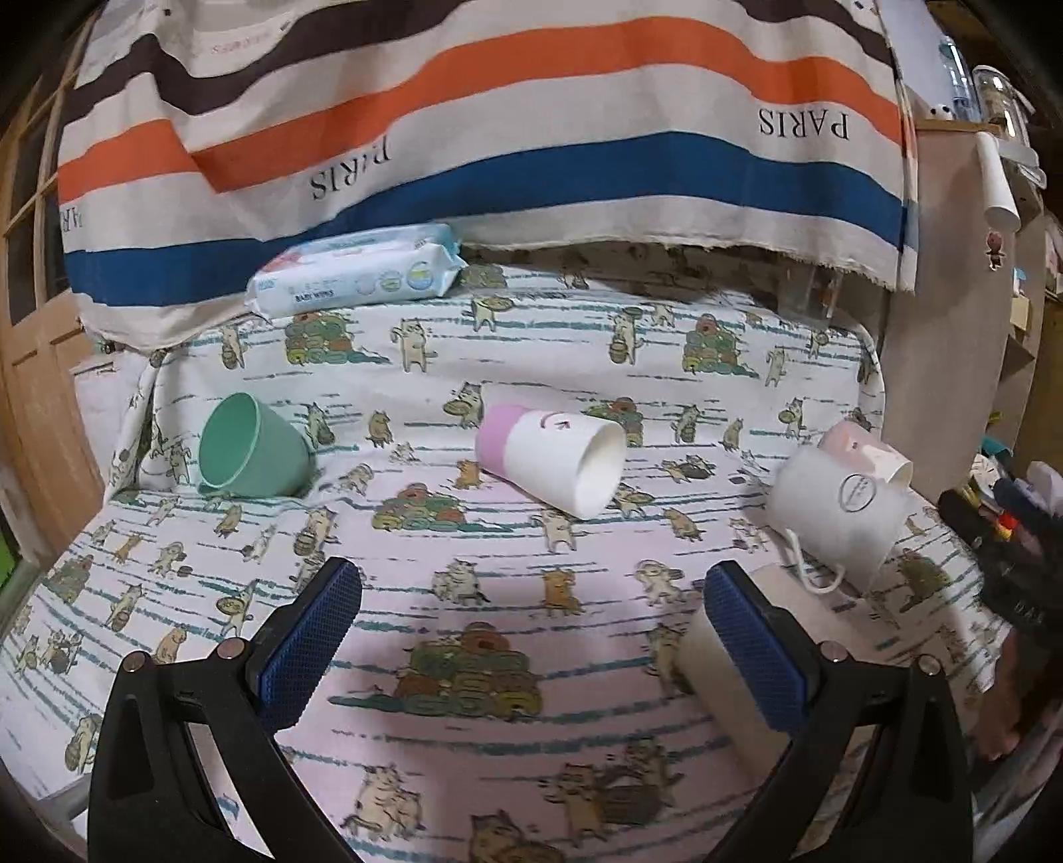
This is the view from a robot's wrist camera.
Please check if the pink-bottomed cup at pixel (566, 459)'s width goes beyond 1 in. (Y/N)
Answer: Y
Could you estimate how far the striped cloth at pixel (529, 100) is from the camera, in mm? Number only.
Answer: 289
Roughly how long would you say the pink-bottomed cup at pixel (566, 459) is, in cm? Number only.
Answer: 12.5
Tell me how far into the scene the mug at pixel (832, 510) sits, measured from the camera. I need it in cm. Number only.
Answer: 22.6
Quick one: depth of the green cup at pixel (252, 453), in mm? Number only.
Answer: 281
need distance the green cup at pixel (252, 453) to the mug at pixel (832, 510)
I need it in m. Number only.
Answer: 0.444
